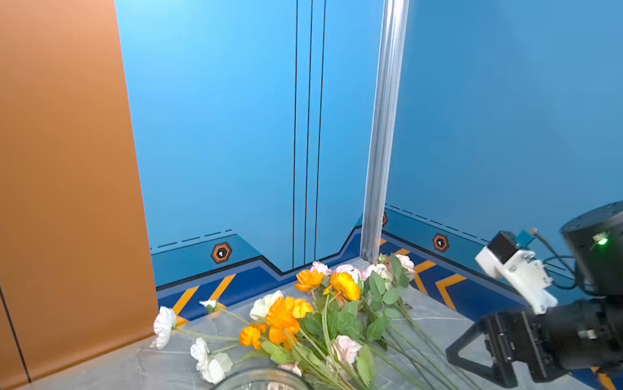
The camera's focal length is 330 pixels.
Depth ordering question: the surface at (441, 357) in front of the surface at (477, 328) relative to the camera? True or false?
False
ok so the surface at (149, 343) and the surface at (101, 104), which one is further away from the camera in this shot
surface at (149, 343)
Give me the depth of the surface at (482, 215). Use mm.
719
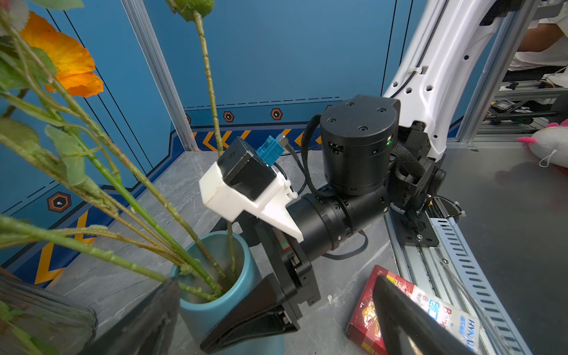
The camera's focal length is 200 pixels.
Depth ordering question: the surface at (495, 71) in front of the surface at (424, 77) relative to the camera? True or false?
False
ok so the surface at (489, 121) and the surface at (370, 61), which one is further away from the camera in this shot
surface at (489, 121)
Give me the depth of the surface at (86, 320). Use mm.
341
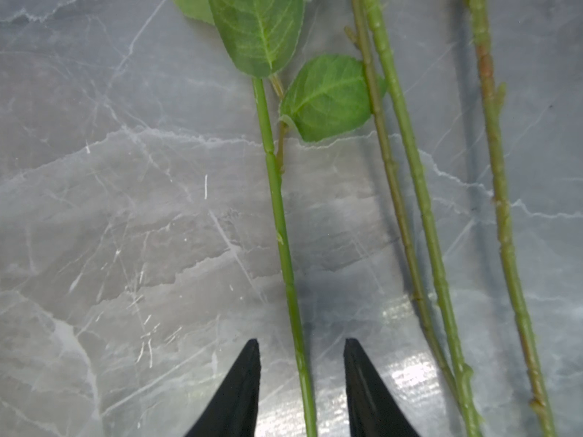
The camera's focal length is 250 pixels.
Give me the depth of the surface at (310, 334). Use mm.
120
